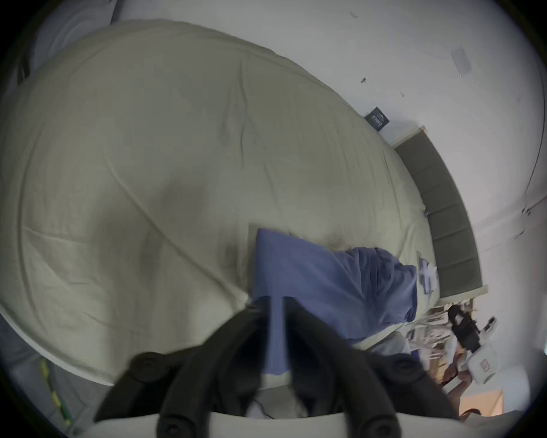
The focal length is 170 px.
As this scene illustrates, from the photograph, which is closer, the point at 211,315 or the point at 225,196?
the point at 211,315

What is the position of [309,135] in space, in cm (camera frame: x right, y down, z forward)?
(7.8, -18.6, 34.6)

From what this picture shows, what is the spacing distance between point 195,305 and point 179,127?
21.7 cm

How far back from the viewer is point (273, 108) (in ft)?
1.044

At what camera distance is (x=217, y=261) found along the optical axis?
0.161 meters

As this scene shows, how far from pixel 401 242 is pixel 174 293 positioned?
612 mm

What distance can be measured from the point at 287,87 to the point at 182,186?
0.455 meters

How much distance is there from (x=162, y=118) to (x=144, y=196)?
12.5 centimetres

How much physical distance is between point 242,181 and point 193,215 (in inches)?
3.07

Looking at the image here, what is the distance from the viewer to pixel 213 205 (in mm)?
180

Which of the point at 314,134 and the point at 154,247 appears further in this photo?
the point at 314,134

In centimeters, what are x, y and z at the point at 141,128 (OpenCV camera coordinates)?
(-17.2, -11.8, 15.9)

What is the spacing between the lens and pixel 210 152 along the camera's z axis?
202 mm

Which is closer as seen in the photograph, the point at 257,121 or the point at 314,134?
the point at 257,121

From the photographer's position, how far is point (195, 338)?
0.394 ft

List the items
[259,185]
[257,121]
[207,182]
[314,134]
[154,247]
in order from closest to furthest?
[154,247] → [207,182] → [259,185] → [257,121] → [314,134]

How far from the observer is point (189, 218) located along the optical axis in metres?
0.162

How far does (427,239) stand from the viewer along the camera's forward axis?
677mm

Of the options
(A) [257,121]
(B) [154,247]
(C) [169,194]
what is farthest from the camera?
(A) [257,121]

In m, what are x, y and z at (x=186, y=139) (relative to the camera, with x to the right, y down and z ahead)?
(-0.113, -0.104, 0.190)

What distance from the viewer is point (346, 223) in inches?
11.83

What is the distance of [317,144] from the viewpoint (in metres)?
0.351

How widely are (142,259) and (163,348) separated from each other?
0.083 m
